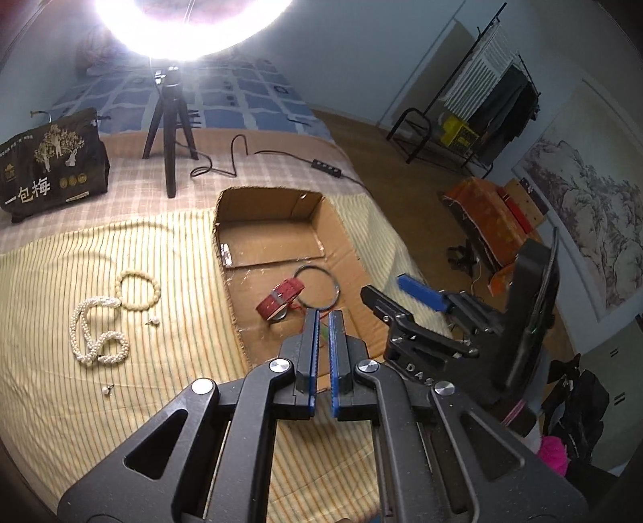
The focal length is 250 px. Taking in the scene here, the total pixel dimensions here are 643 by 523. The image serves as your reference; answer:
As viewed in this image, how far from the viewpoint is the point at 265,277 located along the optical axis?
0.32 m

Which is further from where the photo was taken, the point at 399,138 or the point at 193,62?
the point at 399,138

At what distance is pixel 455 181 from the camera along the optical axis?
2076mm

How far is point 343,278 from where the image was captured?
1.165ft

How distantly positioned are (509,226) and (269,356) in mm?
1605

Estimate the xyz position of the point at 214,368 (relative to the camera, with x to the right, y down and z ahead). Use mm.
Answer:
(-117, 125, 232)

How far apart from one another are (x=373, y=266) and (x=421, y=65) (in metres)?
2.08

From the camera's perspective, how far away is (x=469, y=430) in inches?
1.88

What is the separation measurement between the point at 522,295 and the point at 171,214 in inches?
15.49

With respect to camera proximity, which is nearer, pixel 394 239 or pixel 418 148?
pixel 394 239

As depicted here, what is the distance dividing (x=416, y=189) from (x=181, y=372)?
161.9 cm

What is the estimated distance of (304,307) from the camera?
32.0cm

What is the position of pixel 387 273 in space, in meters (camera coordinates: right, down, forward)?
(0.114, 0.034, 0.420)

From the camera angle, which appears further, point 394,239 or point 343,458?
point 394,239

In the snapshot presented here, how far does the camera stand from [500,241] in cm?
128.3

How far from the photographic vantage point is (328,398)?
26.3cm

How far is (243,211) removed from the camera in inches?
13.51
